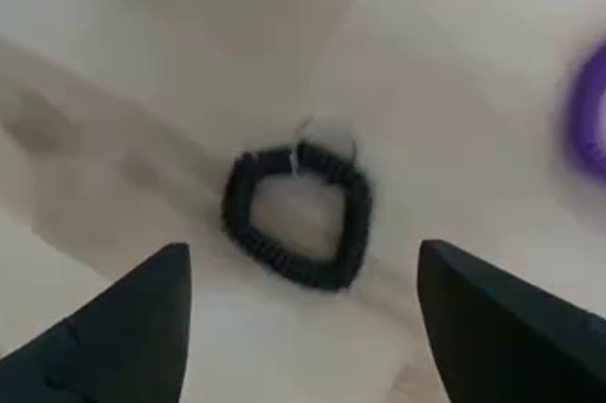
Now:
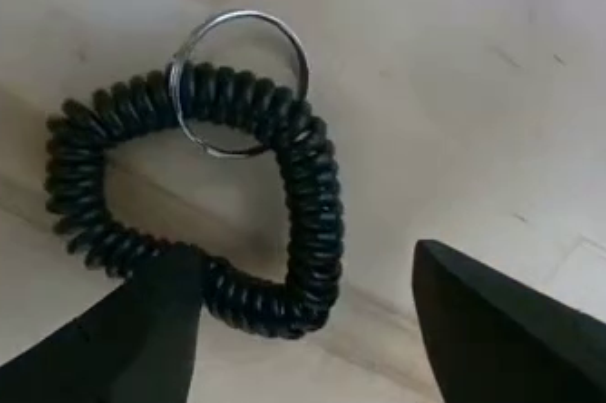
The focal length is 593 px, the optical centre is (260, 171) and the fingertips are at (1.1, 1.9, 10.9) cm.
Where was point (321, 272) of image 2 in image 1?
[355, 254]
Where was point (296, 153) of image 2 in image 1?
[351, 184]
